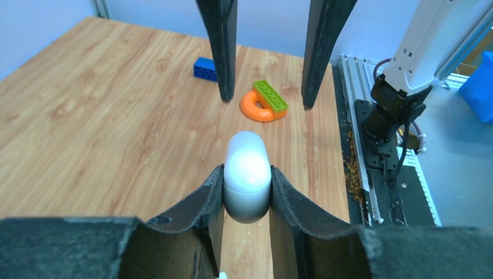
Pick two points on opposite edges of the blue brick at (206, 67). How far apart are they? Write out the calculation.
Real size ≈ 4.5 cm
Opposite edges: (204, 78), (209, 59)
Apparent size = √((209 − 204)² + (78 − 59)²) = 20 px
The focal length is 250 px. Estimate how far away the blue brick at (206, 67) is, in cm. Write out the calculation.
Distance = focal length × real size / apparent size = 250 × 4.5 / 20 = 56.2 cm
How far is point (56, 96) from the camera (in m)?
0.498
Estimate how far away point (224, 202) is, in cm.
12.3
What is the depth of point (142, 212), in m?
0.375
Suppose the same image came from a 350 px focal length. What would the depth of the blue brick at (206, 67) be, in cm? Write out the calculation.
Distance = focal length × real size / apparent size = 350 × 4.5 / 20 = 78.8 cm
